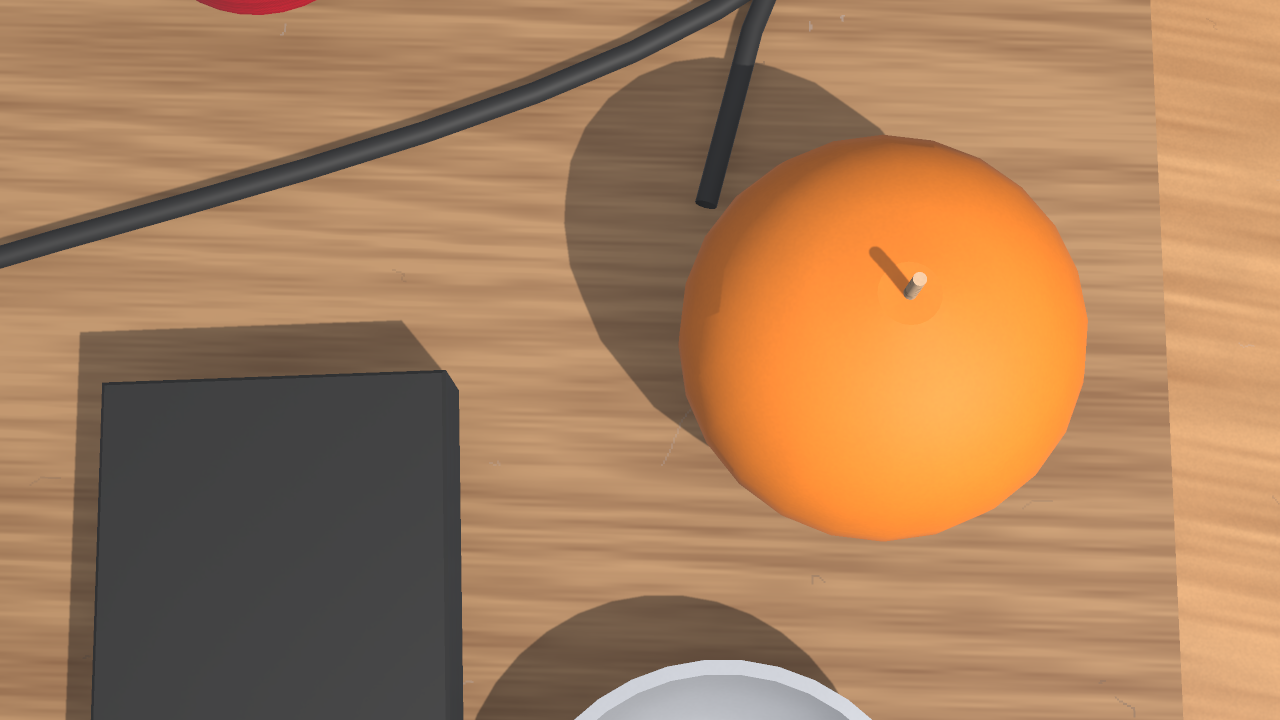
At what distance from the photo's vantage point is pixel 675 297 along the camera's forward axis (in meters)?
0.360

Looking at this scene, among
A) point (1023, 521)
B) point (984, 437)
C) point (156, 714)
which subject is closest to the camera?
point (984, 437)

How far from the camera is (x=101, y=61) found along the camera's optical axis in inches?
14.64

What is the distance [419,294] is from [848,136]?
0.353 ft

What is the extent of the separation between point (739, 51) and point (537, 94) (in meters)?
0.049

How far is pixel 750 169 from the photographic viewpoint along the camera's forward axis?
1.200 feet

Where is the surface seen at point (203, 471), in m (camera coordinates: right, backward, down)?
(-0.092, -0.326, 0.023)

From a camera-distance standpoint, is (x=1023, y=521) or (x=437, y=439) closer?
(x=437, y=439)

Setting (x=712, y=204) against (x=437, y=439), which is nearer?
(x=437, y=439)

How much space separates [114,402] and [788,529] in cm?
14.9

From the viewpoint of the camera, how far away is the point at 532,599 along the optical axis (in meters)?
0.346

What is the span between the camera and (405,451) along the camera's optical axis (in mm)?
327

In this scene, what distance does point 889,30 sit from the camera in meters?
0.373

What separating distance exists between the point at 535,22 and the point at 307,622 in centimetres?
15.2

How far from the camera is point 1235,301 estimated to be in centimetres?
35.9

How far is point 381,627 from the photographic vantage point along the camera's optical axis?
1.048ft

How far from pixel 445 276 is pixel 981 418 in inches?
5.35

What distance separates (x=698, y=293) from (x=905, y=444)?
0.051 m

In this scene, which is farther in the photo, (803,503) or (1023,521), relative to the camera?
(1023,521)

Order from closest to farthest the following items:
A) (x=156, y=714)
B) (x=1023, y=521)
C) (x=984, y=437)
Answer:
(x=984, y=437)
(x=156, y=714)
(x=1023, y=521)

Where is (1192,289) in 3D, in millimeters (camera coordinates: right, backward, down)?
(128, -360, -16)

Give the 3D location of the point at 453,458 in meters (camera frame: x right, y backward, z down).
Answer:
(-0.041, -0.339, 0.022)

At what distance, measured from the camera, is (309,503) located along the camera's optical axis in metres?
0.325
